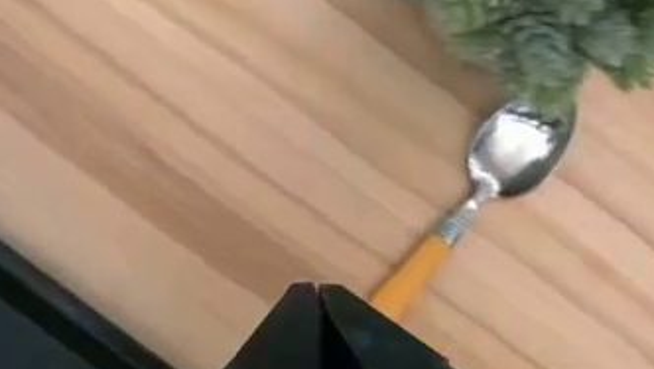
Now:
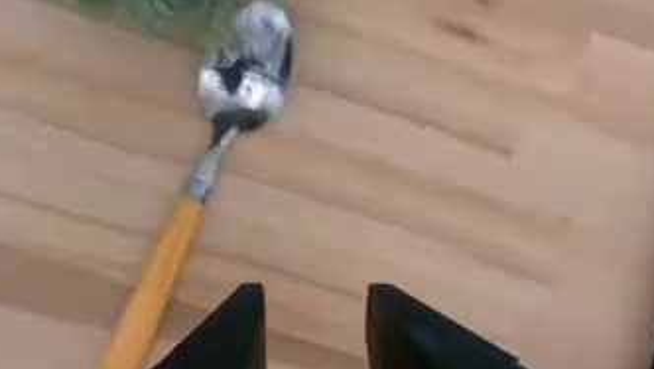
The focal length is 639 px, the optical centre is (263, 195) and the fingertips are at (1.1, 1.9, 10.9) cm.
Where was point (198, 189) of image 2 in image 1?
[448, 235]
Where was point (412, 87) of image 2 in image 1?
[647, 208]
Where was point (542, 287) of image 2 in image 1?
out of view
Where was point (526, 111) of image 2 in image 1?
out of view
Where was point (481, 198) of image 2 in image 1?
out of view
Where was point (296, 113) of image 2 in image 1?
[545, 196]
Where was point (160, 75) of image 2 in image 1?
[435, 123]
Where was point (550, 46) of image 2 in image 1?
out of view
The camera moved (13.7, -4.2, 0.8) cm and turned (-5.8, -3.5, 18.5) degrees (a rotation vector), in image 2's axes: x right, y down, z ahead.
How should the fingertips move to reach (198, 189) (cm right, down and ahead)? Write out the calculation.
Same point in image 1: (448, 235)
Lens distortion: small
With the camera's turn undone = (448, 235) rotated by (5.8, 3.5, -18.5) degrees = (484, 103)
Disparity in x = 484 - 198 = 286 px
Pixels from centre = 484 - 263 = 221 px
Depth = (focal length · move right - pixels from centre · move ahead) / disparity = (639 · 13.7 - 221 · 0.8) / 286 = (8754.3 - 176.8) / 286 = 8577.5 / 286 = 30.0 cm
Right of the camera = (x - centre x) · depth / focal length = (198 - 263) · 30.0 / 639 = -3.1 cm
Down from the camera = (y - centre y) · depth / focal length = (189 - 195) · 30.0 / 639 = -0.3 cm
Offset = (right, down, depth) - fingertips = (-3.1, -0.3, 30.0) - (1.1, 1.9, 10.9) = (-4.2, -2.2, 19.1) cm
Would the fingertips close on that exact spot? no
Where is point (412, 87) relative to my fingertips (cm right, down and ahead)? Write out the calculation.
Same point in image 1: (647, 208)
Lens distortion: small
With the camera's turn undone = (647, 208) rotated by (5.8, 3.5, -18.5) degrees = (680, 8)
Disparity in x = 680 - 412 = 268 px
Pixels from centre = 680 - 263 = 417 px
Depth = (focal length · move right - pixels from centre · move ahead) / disparity = (639 · 13.7 - 417 · 0.8) / 268 = (8754.3 - 333.6) / 268 = 8420.7 / 268 = 31.4 cm
Right of the camera = (x - centre x) · depth / focal length = (412 - 263) · 31.4 / 639 = 7.3 cm
Down from the camera = (y - centre y) · depth / focal length = (87 - 195) · 31.4 / 639 = -5.3 cm
Offset = (right, down, depth) - fingertips = (7.3, -5.3, 31.4) - (1.1, 1.9, 10.9) = (6.2, -7.2, 20.5) cm
Would the fingertips close on that exact spot? no
